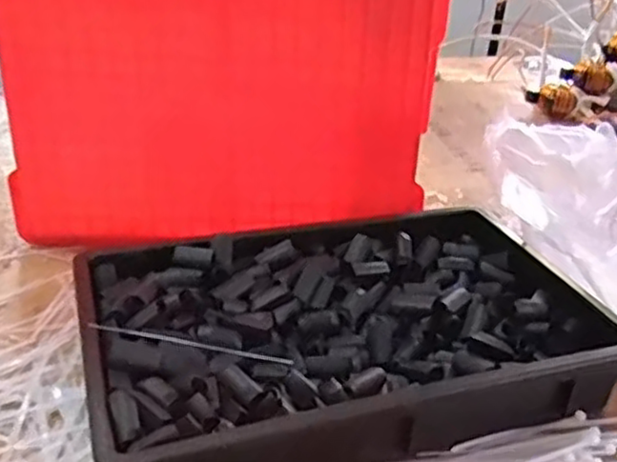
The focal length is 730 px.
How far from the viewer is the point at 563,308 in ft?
1.828

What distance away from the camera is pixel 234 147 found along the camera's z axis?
2.206 feet

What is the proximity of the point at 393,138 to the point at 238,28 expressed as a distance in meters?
0.170

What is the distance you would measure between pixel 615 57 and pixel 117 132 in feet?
2.671

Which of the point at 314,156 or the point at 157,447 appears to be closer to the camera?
the point at 157,447

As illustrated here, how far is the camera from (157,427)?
421mm

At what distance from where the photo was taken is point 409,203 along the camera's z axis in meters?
0.698

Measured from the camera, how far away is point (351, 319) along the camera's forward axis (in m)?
0.559

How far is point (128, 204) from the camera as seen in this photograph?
27.28 inches

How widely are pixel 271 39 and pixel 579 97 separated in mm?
670

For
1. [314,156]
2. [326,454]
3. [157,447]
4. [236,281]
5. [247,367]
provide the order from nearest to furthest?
[157,447] → [326,454] → [247,367] → [236,281] → [314,156]

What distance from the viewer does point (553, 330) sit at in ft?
1.789

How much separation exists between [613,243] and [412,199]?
0.772 feet

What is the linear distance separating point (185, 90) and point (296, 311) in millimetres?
227

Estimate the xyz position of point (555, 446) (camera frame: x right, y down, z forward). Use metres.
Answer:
(0.167, 0.146, 0.481)

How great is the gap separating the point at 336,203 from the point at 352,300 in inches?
5.92

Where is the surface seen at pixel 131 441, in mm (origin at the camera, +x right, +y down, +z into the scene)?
(-98, 117, 409)

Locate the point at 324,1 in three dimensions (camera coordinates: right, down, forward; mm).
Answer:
(14, -194, 611)

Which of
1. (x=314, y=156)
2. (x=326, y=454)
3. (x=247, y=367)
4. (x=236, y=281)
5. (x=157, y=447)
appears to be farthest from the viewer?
(x=314, y=156)

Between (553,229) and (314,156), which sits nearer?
(553,229)

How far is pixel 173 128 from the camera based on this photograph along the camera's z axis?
2.166 feet

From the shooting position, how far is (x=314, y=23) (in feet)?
2.036

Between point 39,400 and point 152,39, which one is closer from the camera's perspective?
point 39,400
